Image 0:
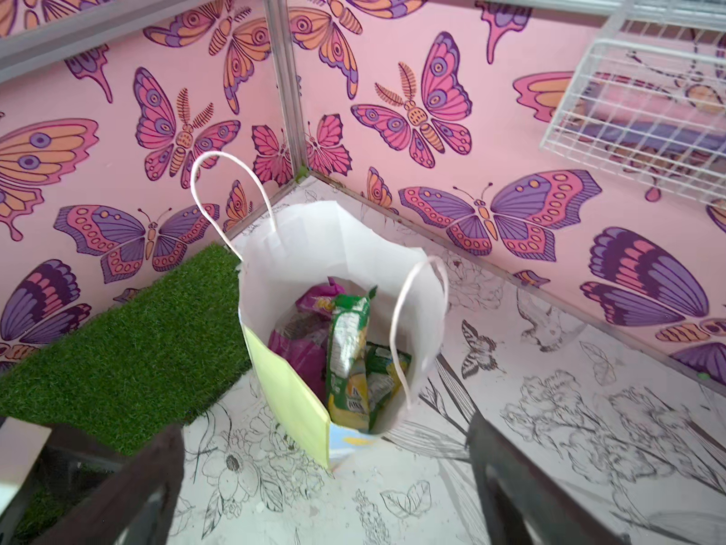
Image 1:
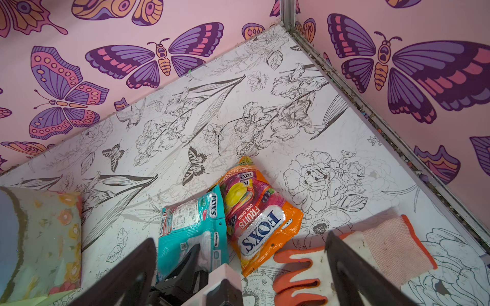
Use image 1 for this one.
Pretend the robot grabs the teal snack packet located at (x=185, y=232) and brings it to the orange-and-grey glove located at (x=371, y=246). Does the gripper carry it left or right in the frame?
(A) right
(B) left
(A)
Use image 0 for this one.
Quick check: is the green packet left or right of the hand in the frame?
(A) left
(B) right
(B)
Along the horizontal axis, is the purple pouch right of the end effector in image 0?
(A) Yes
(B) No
(B)
